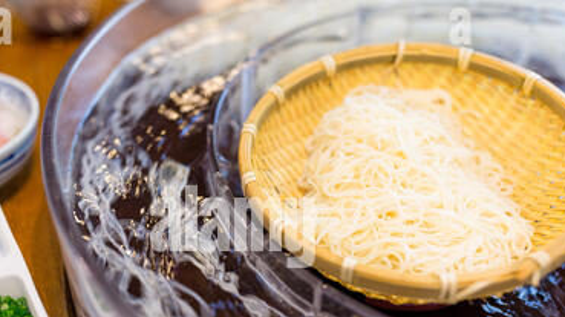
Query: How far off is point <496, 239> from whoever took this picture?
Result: 15.8 in
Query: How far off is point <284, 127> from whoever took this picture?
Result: 18.4 in
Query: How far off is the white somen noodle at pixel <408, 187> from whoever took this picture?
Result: 16.8 in
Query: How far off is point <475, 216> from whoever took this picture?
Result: 16.2 in
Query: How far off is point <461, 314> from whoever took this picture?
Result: 15.5 in
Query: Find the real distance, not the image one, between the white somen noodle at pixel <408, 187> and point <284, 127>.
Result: 3.3 in
